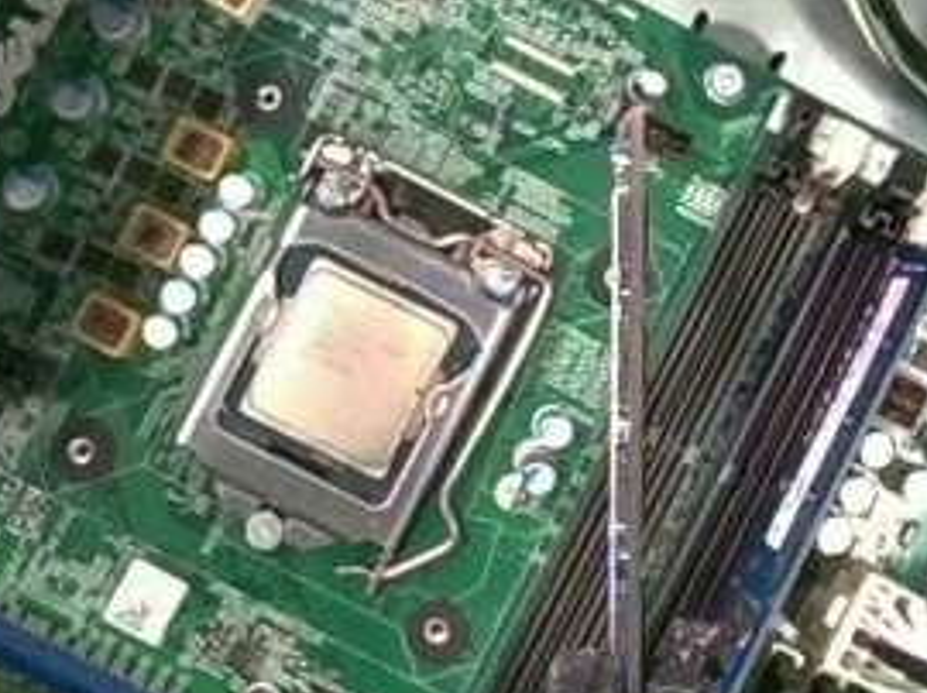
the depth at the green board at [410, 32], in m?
About 0.265 m.
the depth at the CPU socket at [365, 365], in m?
About 0.255 m.
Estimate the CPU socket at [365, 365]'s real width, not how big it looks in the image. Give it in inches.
About 1.9 in.
